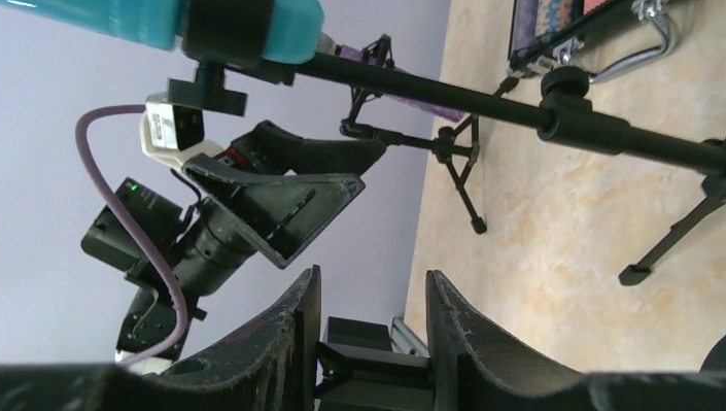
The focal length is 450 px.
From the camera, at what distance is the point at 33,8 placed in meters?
0.10

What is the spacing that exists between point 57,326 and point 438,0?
903mm

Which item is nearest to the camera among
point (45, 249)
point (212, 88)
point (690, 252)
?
point (212, 88)

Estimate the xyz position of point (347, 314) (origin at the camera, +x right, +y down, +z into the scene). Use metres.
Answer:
(-0.029, 0.213, 0.868)

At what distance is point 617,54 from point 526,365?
0.39 m

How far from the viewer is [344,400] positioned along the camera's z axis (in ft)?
0.40

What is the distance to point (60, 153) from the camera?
30.00 inches

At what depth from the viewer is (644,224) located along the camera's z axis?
0.32m

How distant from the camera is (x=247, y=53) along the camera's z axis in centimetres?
11.7

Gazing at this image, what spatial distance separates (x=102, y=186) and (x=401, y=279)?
24.56 inches

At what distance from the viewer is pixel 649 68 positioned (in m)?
0.34

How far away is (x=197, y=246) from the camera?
1.270 feet

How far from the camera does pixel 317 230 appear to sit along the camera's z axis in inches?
12.58

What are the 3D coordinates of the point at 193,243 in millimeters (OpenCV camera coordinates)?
(-145, 33, 388)

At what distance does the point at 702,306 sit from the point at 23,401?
0.34 metres

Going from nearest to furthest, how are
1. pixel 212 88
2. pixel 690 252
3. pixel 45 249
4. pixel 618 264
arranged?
pixel 212 88 → pixel 690 252 → pixel 618 264 → pixel 45 249

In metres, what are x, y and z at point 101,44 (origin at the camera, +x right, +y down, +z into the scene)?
(-0.434, -0.267, 0.768)

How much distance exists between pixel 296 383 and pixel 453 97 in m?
0.14

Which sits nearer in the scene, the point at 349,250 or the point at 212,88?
the point at 212,88

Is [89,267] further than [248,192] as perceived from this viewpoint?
Yes

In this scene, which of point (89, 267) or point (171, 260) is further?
point (89, 267)

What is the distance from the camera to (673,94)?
0.31 meters
